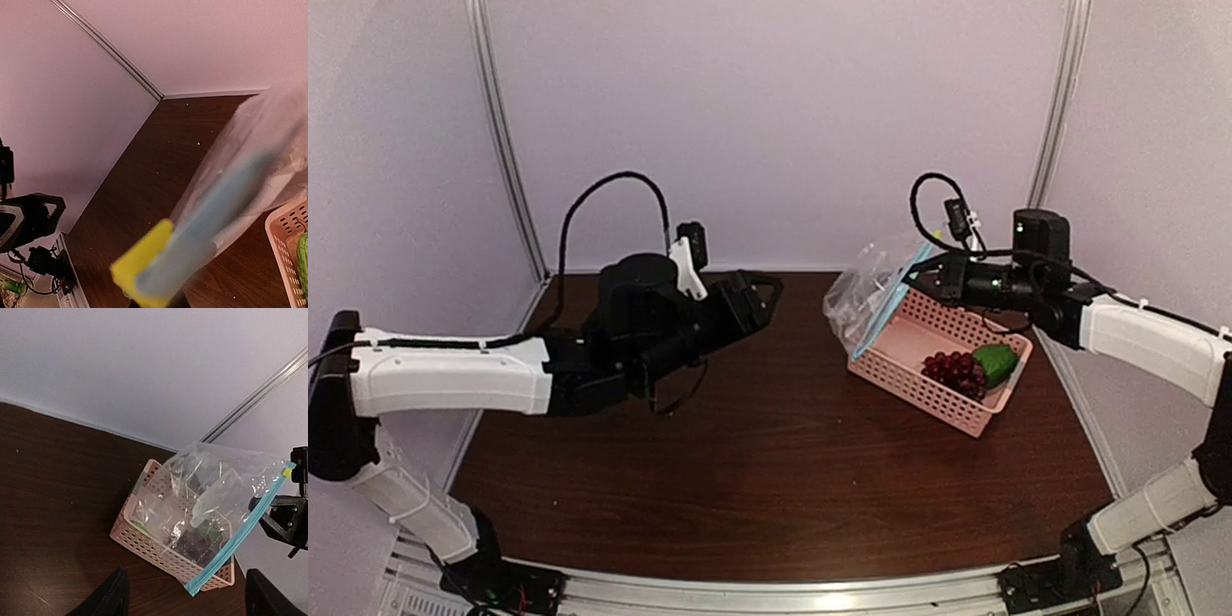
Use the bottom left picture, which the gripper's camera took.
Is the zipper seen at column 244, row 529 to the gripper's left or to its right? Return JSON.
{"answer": "right"}
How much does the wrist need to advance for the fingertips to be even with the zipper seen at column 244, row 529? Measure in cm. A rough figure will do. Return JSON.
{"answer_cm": 11}
